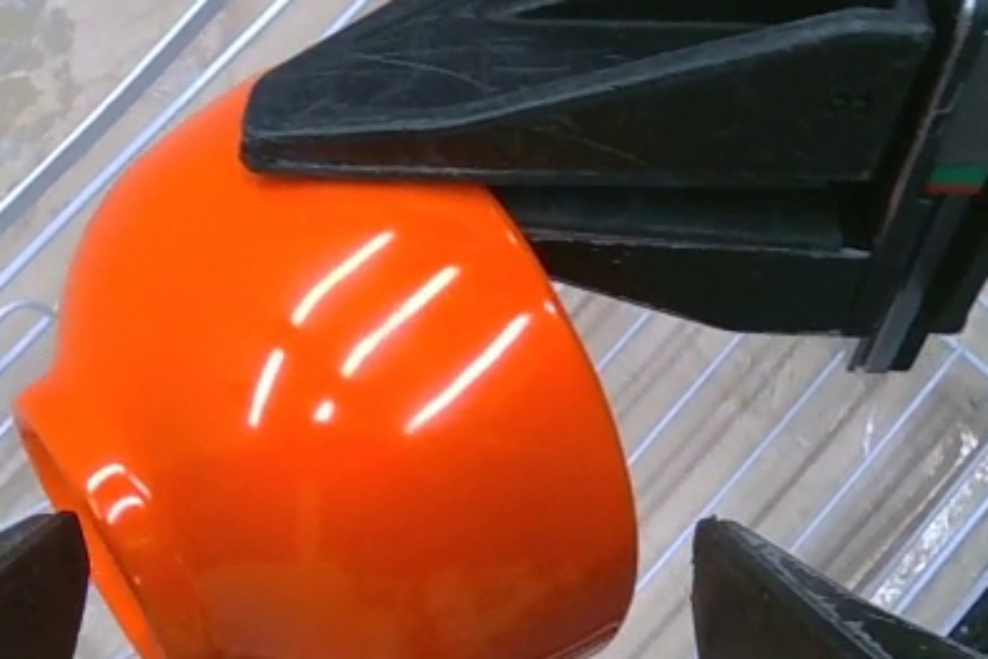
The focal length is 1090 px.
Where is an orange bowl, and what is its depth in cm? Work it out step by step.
Pixel: (317, 427)
Endpoints: (92, 545), (554, 294)
Size in pixels = √((554 - 92)² + (545 - 294)²) = 526 px
Physical size ≈ 6.7 cm
Distance = focal length × physical size / size in pixels = 1090 × 6.7 / 526 = 13.9 cm
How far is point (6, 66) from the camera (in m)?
0.434
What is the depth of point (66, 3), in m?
0.438
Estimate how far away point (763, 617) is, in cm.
11.5
